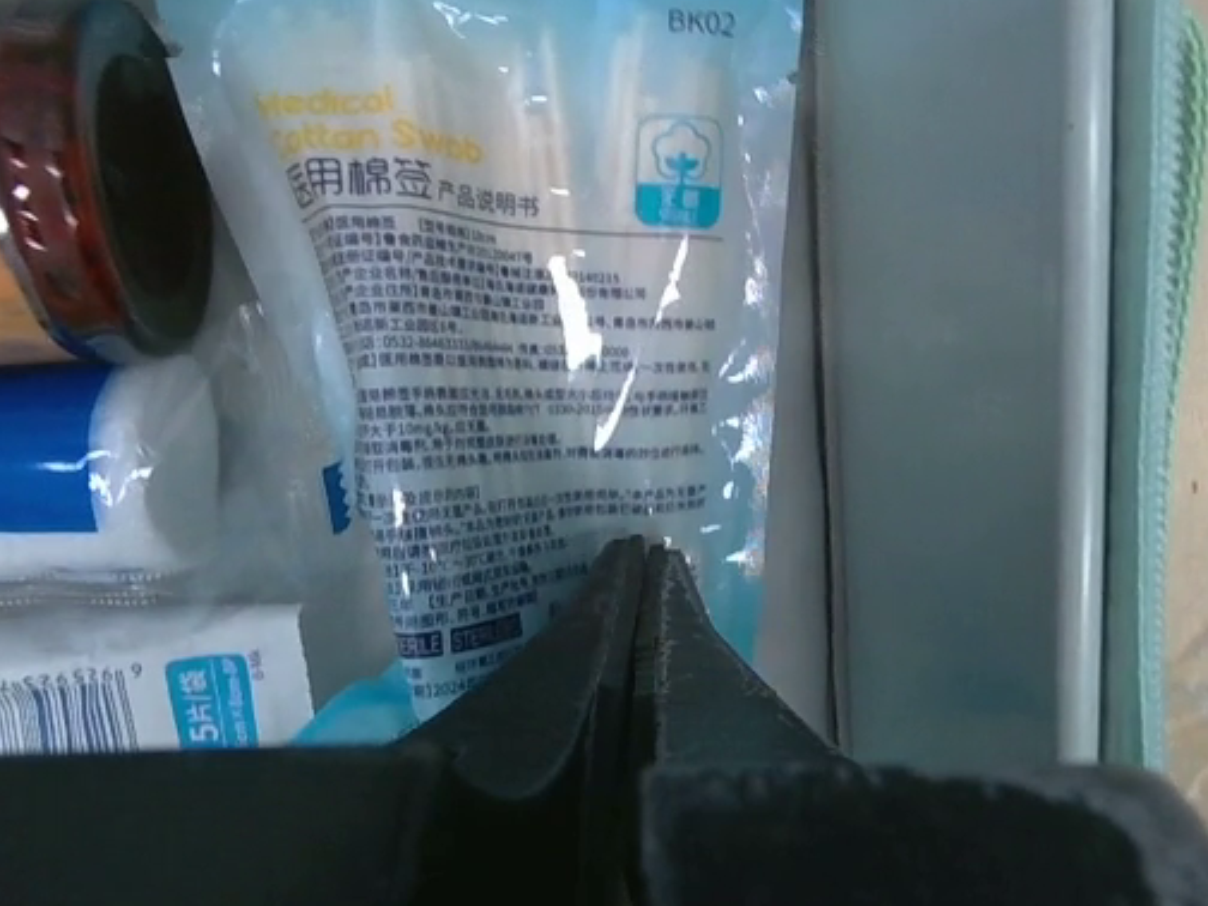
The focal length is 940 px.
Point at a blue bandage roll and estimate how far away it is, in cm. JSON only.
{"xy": [34, 475], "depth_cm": 11.3}
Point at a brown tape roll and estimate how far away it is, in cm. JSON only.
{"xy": [94, 164], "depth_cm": 10.1}
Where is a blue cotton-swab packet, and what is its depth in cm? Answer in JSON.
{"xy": [526, 236], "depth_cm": 13.4}
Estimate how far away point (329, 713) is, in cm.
13.0
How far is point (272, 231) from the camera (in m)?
0.126
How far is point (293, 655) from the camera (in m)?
0.130
